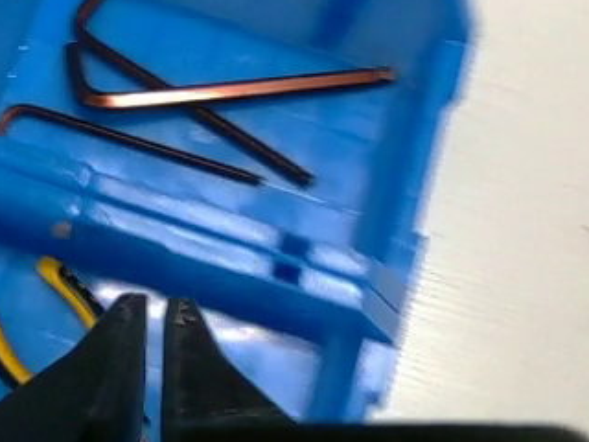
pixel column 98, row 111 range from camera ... 15.0 inches
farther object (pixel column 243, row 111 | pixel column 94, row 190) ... pixel column 243, row 111
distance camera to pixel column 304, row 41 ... 15.9 inches
